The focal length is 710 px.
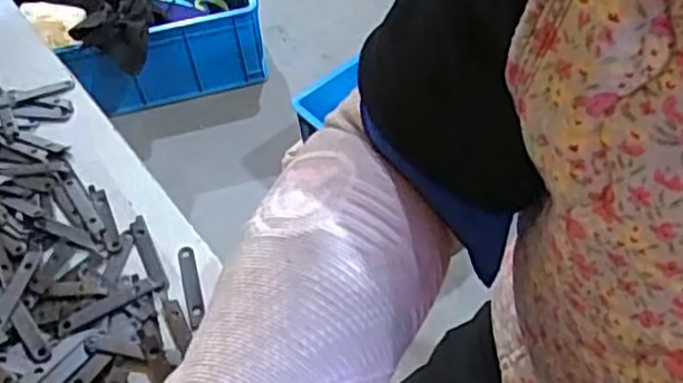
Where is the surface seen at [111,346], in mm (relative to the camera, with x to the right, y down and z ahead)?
(-112, 76, 348)

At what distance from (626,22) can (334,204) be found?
150mm

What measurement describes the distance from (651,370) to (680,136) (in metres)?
0.092

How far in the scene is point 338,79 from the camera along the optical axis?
133.6cm

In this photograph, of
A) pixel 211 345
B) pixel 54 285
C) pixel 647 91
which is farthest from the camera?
pixel 54 285

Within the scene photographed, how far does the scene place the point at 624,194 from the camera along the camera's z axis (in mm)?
231

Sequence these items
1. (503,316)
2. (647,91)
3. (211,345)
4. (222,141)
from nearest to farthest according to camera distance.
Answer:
(647,91) < (211,345) < (503,316) < (222,141)

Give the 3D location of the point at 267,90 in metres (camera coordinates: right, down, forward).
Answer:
(-0.168, -0.230, 1.625)

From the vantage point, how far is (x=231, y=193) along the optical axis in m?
1.467

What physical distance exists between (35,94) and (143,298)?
0.192 metres

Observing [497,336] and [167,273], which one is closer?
[167,273]

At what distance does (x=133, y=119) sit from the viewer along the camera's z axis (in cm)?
162.2

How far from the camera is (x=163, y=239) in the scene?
39.3cm

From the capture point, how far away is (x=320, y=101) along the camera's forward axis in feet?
4.298

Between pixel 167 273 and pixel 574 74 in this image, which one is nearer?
pixel 574 74

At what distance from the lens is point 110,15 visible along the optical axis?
145.4 cm

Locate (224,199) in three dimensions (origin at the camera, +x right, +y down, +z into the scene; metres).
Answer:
(-0.240, 0.017, 1.458)

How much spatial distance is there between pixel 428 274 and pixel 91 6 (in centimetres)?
137.7

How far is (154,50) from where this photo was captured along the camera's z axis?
151.4cm

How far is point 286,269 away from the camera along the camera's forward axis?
0.296 meters

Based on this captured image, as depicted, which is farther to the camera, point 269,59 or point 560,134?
point 269,59

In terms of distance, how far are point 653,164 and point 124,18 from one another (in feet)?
4.597

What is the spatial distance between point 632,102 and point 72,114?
0.359 m
